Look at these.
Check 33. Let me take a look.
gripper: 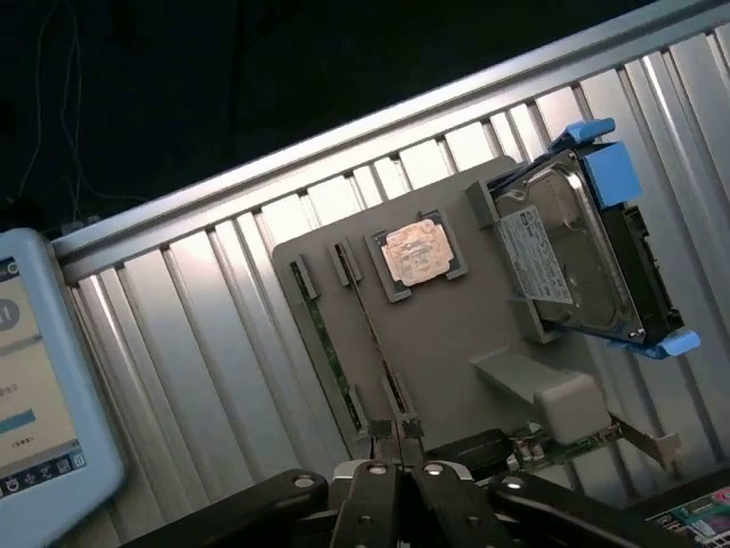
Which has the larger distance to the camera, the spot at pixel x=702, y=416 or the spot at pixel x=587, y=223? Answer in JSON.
{"value": "spot at pixel x=702, y=416"}

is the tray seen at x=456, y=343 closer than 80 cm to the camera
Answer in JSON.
{"value": true}

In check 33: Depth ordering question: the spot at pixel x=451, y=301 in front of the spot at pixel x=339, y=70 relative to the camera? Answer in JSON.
{"value": true}

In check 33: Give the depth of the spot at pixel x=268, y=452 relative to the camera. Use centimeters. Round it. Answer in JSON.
{"value_cm": 36}

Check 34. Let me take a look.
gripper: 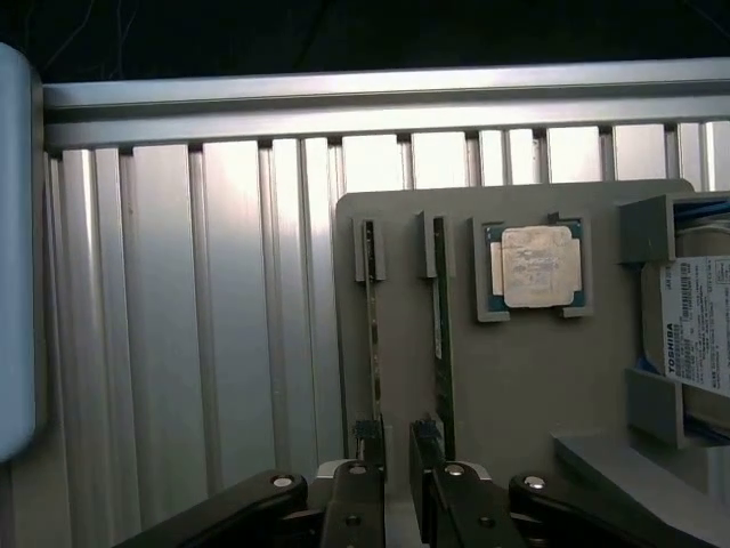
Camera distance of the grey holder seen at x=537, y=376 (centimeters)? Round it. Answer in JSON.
{"value_cm": 25}

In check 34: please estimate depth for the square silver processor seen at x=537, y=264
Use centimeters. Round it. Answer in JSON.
{"value_cm": 24}

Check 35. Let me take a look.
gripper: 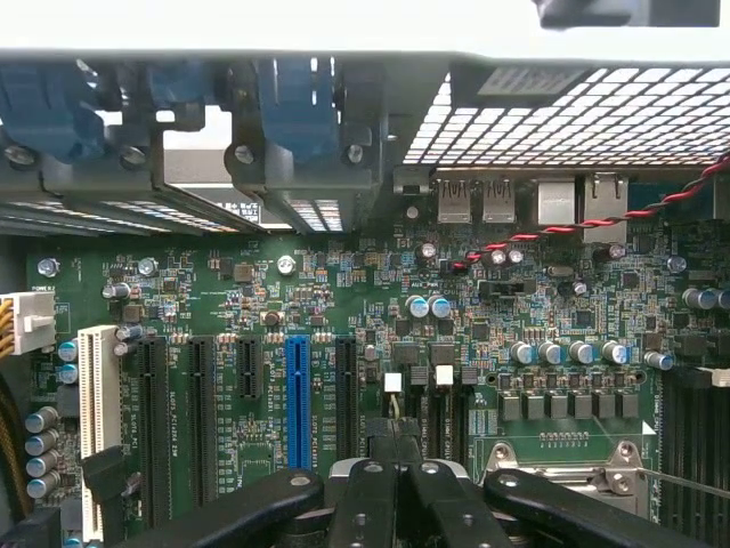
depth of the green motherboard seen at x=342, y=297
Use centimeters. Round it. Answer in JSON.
{"value_cm": 19}

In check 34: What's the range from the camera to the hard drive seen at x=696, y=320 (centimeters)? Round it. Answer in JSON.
{"value_cm": 21}

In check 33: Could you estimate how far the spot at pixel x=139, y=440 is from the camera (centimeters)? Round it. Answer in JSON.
{"value_cm": 36}

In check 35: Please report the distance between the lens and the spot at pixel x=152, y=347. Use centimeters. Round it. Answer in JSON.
{"value_cm": 18}

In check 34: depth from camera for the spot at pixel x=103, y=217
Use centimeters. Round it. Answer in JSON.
{"value_cm": 26}

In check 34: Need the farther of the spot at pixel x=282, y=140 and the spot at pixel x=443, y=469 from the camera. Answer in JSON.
{"value": "spot at pixel x=282, y=140"}

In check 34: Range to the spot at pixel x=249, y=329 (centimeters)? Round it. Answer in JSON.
{"value_cm": 26}

